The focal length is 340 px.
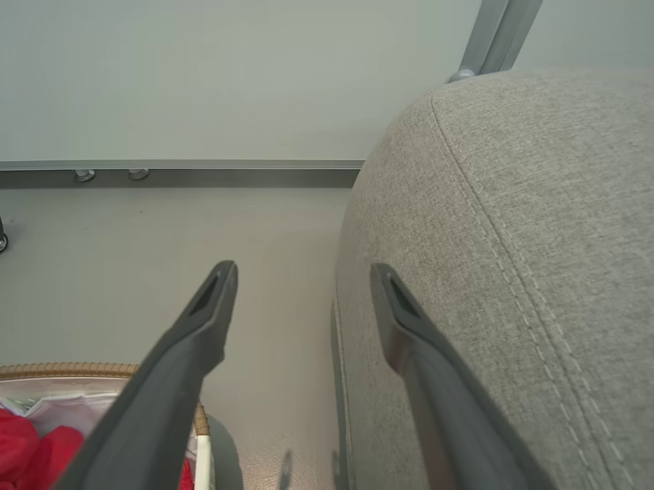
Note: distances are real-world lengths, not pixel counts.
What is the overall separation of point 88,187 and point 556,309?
0.742 m

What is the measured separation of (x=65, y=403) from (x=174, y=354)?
0.316 meters

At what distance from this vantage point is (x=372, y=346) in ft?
0.684

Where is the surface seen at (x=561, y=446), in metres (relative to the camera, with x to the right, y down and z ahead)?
(0.073, 0.063, 0.109)

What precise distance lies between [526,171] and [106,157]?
619 mm

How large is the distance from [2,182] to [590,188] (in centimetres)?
88.4

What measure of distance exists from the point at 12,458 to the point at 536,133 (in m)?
0.419

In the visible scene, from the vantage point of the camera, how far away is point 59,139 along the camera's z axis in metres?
0.502

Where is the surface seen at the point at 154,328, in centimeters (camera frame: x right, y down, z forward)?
(-24.0, 11.7, 44.1)

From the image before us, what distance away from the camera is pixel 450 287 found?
161 millimetres

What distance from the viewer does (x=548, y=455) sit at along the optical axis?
4.33 inches

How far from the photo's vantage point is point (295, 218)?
23.52 inches

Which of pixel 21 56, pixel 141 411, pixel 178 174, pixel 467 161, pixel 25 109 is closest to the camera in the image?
pixel 141 411

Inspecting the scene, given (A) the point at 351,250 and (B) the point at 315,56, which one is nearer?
(A) the point at 351,250

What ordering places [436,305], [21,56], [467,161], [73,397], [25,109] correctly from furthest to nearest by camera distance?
[25,109], [21,56], [73,397], [467,161], [436,305]

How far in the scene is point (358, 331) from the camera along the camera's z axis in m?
0.244

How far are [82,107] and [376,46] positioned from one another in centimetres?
44.8

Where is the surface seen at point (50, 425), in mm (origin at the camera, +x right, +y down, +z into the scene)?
(-259, 171, 279)

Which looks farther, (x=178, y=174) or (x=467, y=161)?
(x=178, y=174)

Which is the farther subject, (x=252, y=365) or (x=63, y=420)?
(x=252, y=365)

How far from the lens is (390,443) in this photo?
0.571 feet

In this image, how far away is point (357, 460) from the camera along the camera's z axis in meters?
0.239

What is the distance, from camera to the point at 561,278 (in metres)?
0.135
